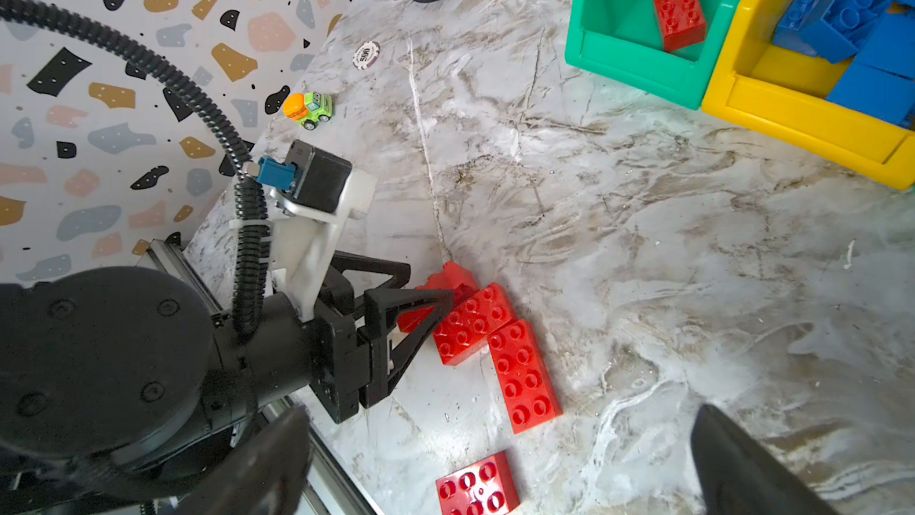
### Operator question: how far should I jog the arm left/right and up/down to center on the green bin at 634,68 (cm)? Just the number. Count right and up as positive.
(10.1, 4.3)

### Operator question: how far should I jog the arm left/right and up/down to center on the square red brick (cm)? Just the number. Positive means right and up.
(-1.9, -18.5)

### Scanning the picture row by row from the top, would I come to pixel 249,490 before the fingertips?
no

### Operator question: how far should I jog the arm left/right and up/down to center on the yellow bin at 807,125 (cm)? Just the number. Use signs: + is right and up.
(18.6, 2.3)

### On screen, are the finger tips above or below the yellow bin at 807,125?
below

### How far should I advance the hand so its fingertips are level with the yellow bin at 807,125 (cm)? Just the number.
17.2

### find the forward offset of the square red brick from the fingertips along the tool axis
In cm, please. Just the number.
8.8

